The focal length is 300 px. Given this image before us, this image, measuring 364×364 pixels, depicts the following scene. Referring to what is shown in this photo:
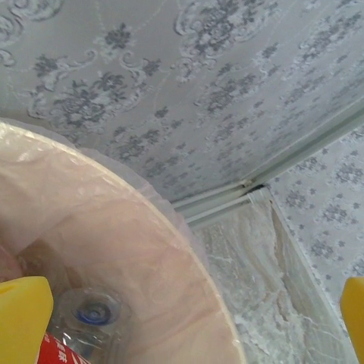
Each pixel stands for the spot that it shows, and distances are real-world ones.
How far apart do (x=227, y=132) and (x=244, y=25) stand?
163mm

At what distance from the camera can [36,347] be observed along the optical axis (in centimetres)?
8.8

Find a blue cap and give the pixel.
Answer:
(94, 314)

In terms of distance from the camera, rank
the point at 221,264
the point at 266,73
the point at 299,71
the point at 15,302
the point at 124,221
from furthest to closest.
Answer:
1. the point at 221,264
2. the point at 299,71
3. the point at 266,73
4. the point at 124,221
5. the point at 15,302

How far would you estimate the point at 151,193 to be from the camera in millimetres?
153

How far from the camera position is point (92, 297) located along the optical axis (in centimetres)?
21.5

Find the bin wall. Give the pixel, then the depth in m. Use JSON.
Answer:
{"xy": [135, 251], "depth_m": 0.175}

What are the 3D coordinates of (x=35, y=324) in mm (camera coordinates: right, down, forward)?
(-43, 41, 87)

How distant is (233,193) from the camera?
0.622m

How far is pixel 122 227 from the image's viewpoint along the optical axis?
16.7cm

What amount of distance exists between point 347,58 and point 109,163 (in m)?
0.258

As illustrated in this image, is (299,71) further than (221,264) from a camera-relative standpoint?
No

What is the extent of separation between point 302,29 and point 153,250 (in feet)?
0.569

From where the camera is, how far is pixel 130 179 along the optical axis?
15.0 centimetres

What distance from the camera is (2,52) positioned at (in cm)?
11.6

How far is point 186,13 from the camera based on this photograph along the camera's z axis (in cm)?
13.8

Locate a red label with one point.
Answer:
(61, 352)

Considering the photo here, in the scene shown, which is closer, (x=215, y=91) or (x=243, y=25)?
(x=243, y=25)

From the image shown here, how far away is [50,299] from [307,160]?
583 mm

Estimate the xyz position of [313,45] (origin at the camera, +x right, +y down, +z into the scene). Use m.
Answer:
(0.101, -0.105, 0.223)
